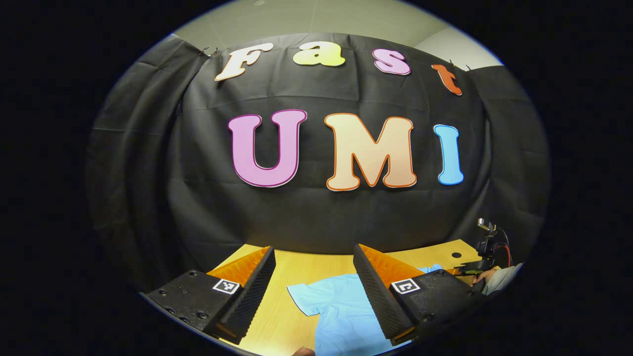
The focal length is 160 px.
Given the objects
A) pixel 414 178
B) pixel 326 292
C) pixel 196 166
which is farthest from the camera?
pixel 196 166

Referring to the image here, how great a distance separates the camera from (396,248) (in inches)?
21.32

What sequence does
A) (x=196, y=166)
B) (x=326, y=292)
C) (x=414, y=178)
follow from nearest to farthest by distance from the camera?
(x=326, y=292)
(x=414, y=178)
(x=196, y=166)

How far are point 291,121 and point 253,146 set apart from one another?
171 mm

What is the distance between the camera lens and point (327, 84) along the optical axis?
1.687 feet

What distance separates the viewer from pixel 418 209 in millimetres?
504

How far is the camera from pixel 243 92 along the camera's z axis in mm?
529

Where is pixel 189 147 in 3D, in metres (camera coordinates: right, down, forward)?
(-0.590, -0.173, 0.546)

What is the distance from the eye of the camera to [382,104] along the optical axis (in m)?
0.503

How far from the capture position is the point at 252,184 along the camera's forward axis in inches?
21.67

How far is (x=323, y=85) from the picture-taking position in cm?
51.5

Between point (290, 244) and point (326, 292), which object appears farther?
point (290, 244)

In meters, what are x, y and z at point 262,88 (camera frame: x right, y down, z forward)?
(-0.221, -0.427, 0.525)

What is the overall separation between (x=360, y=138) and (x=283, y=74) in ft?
1.480

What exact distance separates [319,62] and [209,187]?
785 millimetres

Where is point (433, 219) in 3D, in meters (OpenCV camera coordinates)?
(0.476, 0.185, 0.494)

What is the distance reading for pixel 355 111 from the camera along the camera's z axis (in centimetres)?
51.2

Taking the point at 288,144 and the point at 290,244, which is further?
the point at 290,244

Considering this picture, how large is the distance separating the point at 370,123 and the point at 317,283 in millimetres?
629

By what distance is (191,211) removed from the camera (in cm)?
55.8

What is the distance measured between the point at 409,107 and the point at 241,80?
73.9 cm

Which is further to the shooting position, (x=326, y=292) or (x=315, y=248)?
(x=315, y=248)

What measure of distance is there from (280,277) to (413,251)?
21.03 inches
